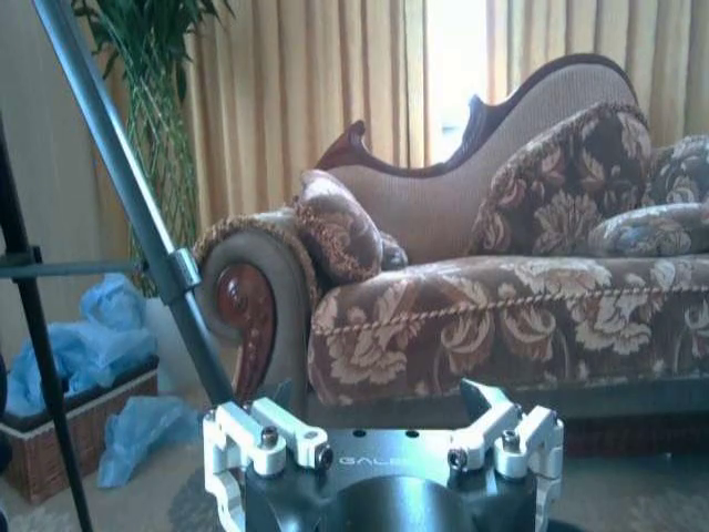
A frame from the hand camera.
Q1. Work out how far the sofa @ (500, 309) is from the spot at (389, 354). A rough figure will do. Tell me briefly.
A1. roughly 1 ft

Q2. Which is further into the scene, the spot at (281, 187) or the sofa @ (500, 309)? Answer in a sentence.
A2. My answer is the spot at (281, 187).

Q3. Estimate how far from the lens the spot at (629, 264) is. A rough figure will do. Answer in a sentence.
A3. It's roughly 3 ft from the lens.

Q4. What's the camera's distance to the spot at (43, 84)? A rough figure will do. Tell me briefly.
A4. 6 ft or so.

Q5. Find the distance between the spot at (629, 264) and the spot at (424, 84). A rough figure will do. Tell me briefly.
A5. Looks like 5 ft.

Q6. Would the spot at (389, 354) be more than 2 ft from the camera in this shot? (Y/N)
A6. Y

